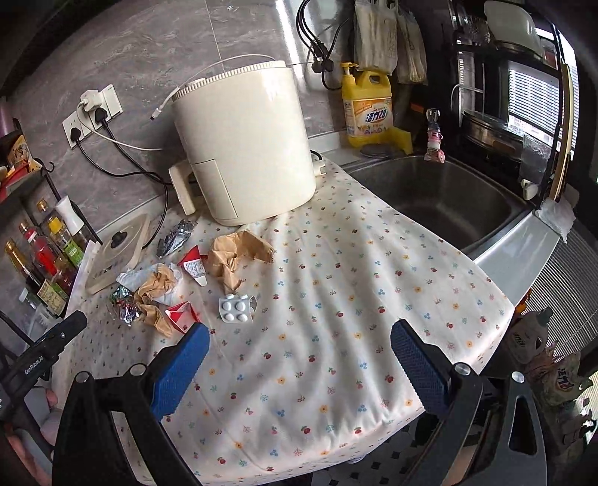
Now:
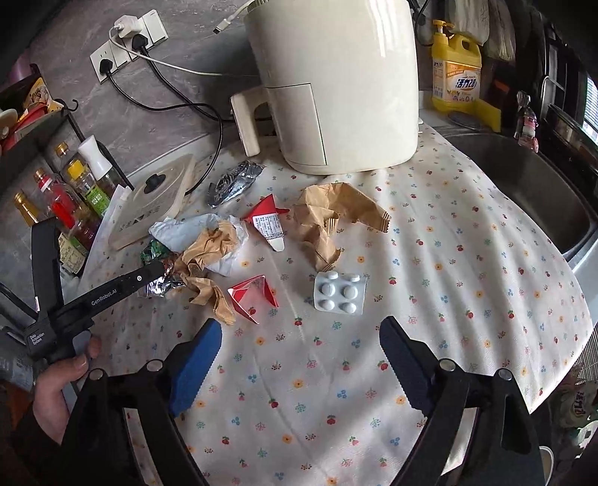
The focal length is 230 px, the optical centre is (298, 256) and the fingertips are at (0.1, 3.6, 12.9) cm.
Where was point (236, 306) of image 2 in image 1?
[173, 324]
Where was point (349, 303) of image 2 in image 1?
[241, 314]
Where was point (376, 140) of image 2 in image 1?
[273, 192]
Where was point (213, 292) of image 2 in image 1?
[156, 314]
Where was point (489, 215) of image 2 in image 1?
[367, 233]
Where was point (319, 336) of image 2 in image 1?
[225, 339]
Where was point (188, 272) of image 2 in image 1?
[142, 302]
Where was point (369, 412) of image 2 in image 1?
[258, 390]
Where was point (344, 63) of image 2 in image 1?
[236, 139]
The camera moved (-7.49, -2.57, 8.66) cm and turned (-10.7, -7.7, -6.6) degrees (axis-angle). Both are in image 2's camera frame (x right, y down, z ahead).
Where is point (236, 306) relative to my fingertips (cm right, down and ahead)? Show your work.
Match in image 1: (173, 324)
Lens distortion: too large to triangulate
Depth: about 19.7 cm
Right of the camera: about -5.6 cm
Down from the camera: about 4.5 cm
Offset = (right, down, depth) - fingertips = (-5.6, 4.5, 19.7) - (0.1, 3.6, 12.9) = (-5.7, 0.9, 6.8) cm
Would the fingertips close on that exact spot? no
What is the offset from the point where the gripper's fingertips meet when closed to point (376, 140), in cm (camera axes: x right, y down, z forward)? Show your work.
Match in image 1: (273, 192)
Lens distortion: too large to triangulate
Depth: about 24.5 cm
Right of the camera: about 9.6 cm
Down from the camera: about -14.3 cm
Offset = (right, down, depth) - fingertips = (9.6, -14.3, 24.5) - (0.1, 3.6, 12.9) = (9.5, -17.9, 11.6) cm
Would the fingertips close on that exact spot? no
